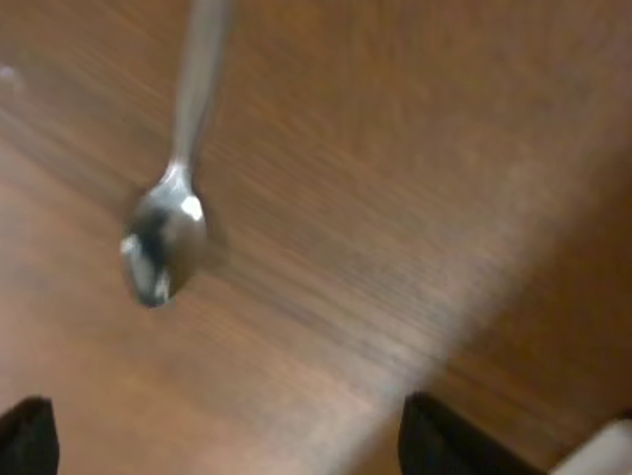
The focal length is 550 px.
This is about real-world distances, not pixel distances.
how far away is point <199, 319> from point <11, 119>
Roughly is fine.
about 4 inches
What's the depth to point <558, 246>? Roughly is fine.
about 7 inches
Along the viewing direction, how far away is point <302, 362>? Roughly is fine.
about 8 inches
